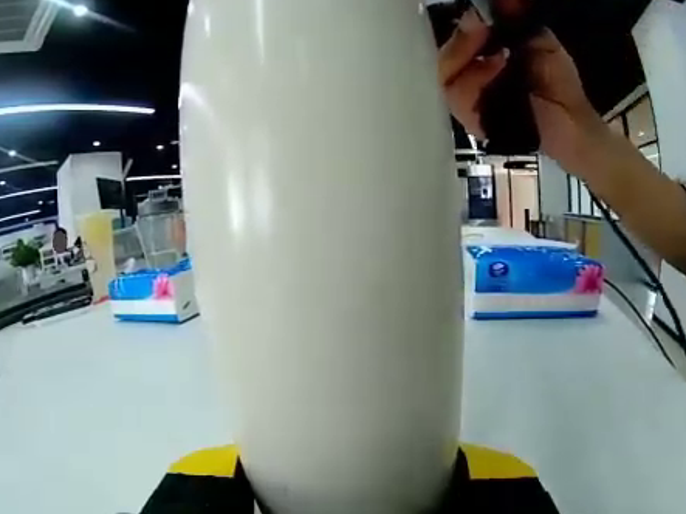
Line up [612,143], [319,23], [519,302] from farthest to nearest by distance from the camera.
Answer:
[519,302] → [612,143] → [319,23]

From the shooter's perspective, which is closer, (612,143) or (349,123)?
(349,123)

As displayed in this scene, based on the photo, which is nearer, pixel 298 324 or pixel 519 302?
pixel 298 324

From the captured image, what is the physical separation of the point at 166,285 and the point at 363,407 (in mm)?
332

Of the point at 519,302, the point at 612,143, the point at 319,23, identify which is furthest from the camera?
the point at 519,302

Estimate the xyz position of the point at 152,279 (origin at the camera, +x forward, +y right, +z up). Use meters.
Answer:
(0.332, -0.220, -0.020)

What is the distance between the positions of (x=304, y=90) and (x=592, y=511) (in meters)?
0.159

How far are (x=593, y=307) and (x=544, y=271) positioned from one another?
69 millimetres

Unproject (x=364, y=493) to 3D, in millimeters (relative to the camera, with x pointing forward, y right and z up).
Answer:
(63, 4, -55)

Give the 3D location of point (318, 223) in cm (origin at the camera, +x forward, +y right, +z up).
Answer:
(5.7, -0.4, 0.6)

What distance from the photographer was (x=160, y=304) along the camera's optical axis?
1.088ft

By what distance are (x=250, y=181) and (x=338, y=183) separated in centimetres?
1.6

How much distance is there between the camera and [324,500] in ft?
0.209

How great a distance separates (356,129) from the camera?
5.5cm

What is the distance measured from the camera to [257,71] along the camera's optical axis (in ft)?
0.178

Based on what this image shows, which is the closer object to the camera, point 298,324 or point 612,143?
point 298,324

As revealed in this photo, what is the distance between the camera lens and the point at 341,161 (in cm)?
5.5

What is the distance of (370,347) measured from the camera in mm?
59

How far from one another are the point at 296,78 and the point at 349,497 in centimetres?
9.1

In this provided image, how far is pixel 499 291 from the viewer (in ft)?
0.898

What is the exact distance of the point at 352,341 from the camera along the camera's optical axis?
5.9cm

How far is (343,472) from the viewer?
6.2 centimetres

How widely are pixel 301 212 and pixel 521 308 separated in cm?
27.9
